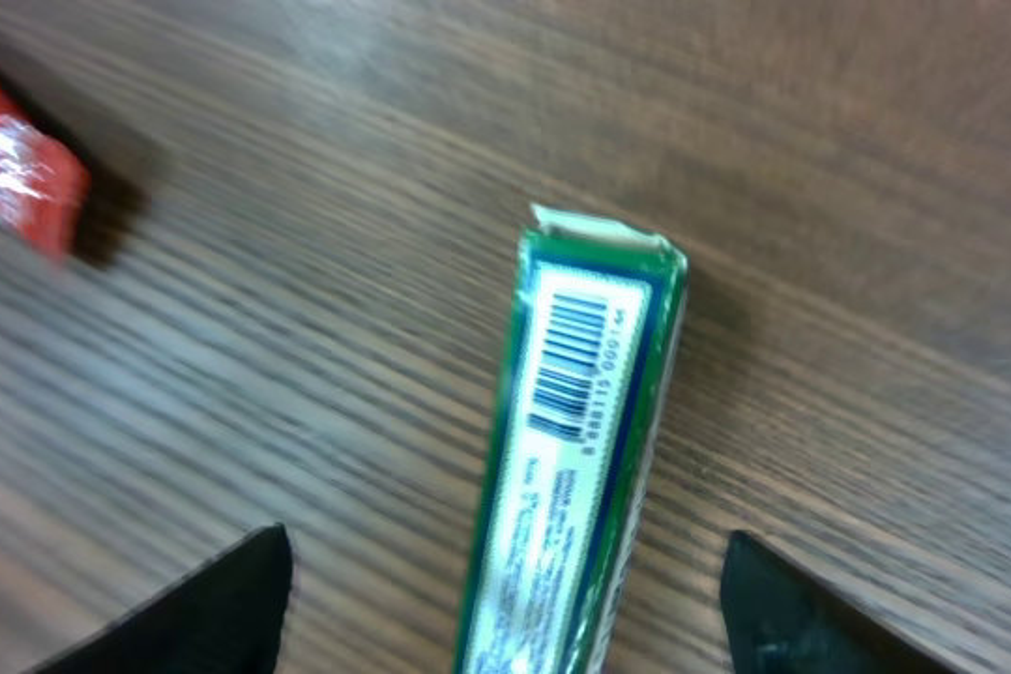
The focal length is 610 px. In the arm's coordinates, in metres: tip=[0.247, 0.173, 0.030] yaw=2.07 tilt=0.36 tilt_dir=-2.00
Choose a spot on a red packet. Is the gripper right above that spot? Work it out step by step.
Red packet: at (14, 167)
Going straight down, the gripper lands at: (509, 547)
Gap right in the picture ≈ -0.126 m
Gap up in the picture ≈ 0.066 m
Picture right, in the arm's axes = (cos(yaw), sin(yaw)) = (cos(2.07), sin(2.07)) = (-0.479, 0.878)
Picture up, in the arm's axes = (-sin(yaw), cos(yaw)) = (-0.878, -0.479)
Move = gap right · picture right + gap up · picture up = -0.126 · (-0.479, 0.878) + 0.066 · (-0.878, -0.479) = (0.002, -0.142) m
Goal = tip + move = (0.247, 0.173) + (0.002, -0.142) = (0.249, 0.031) m
Distance to move = √(0.002² + (-0.142)²) = 0.142 m
Lined up (within 0.02 m)? 0.142 ≥ 0.02, so no
